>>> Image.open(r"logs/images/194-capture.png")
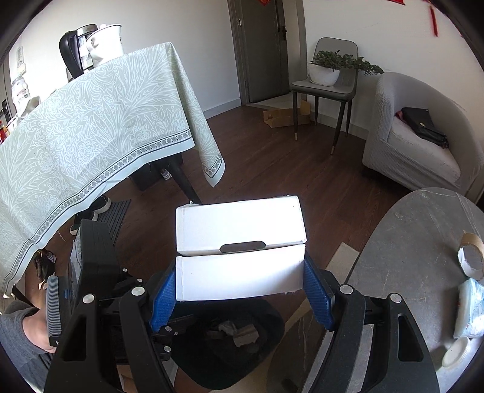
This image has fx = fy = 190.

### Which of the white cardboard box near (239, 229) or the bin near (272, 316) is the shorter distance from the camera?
the white cardboard box

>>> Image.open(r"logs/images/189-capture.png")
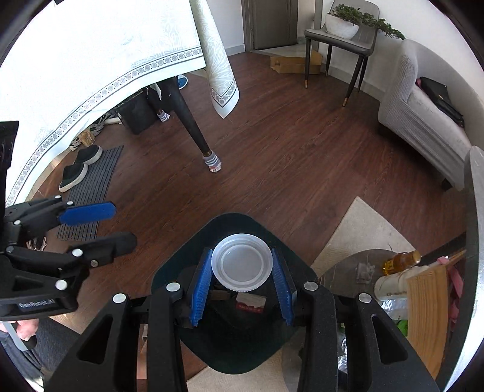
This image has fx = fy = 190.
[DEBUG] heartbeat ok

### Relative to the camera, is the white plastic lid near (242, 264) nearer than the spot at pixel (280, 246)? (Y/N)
Y

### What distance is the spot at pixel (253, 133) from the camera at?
0.811 metres

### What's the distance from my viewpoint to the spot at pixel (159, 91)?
0.745 metres

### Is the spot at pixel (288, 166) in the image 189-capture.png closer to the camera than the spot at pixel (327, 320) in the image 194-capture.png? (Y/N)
N

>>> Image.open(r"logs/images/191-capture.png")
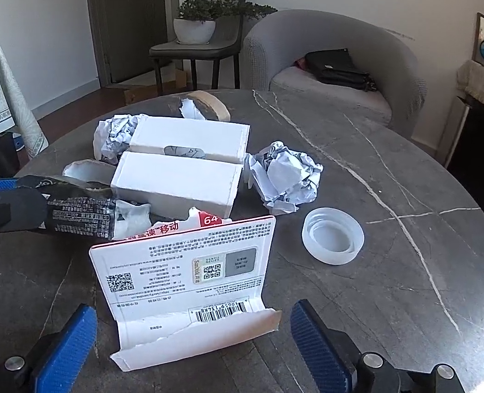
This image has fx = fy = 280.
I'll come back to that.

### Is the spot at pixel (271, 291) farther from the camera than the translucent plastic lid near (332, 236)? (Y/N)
N

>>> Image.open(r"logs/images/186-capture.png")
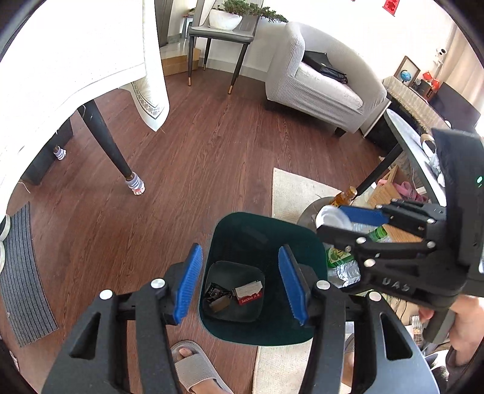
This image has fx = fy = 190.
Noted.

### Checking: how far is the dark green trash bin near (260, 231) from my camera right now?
0.373 metres

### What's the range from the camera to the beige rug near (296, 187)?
0.787 metres

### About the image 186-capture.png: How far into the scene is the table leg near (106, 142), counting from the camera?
0.358 metres

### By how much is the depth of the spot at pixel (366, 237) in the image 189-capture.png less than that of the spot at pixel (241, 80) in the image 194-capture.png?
1.289 metres

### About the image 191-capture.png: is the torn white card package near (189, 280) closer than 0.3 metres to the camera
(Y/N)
Y

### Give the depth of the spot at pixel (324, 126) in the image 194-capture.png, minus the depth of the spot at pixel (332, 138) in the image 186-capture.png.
0.295 metres

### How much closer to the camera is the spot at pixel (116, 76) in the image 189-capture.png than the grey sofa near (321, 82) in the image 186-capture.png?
0.592 metres

